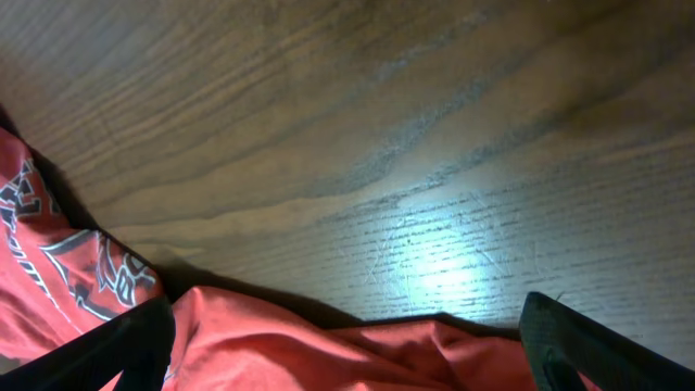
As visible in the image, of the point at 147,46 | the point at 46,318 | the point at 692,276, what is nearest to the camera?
the point at 692,276

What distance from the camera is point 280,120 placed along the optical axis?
17.1cm

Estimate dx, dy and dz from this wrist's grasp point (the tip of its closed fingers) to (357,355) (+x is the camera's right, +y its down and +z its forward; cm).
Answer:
(0.8, 5.3, 9.6)

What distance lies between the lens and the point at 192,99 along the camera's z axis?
185mm

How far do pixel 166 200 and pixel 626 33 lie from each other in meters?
0.239

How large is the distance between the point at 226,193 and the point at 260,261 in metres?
0.045

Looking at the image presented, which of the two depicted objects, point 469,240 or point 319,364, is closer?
point 469,240

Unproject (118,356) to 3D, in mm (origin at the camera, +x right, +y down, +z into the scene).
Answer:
(-47, 34, 73)

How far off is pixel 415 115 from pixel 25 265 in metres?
0.307

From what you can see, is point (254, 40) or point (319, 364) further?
point (319, 364)

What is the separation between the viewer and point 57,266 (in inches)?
10.27

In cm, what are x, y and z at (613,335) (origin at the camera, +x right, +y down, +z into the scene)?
(5.3, 2.8, 6.8)

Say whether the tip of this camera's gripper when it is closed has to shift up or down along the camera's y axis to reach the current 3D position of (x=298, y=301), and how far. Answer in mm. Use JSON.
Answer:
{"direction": "down", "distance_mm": 30}

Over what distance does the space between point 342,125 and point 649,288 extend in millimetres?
140

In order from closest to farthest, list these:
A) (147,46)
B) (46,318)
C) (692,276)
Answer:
(692,276)
(147,46)
(46,318)

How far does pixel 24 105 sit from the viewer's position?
0.243 meters

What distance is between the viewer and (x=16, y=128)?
0.844 ft

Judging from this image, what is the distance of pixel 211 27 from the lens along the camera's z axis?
16.5 cm

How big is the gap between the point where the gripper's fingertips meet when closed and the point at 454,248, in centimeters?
8.4

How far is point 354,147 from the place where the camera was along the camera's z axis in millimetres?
161

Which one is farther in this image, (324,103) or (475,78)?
(324,103)

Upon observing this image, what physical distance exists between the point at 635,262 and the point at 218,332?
226 mm

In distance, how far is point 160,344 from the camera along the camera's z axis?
0.088 meters

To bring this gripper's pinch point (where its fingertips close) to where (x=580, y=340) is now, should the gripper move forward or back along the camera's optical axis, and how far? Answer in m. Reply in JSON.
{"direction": "back", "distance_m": 0.023}

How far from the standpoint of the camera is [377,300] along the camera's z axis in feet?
0.623

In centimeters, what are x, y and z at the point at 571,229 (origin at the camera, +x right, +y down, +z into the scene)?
(9.0, 1.4, 13.9)

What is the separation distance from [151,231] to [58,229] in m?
0.076
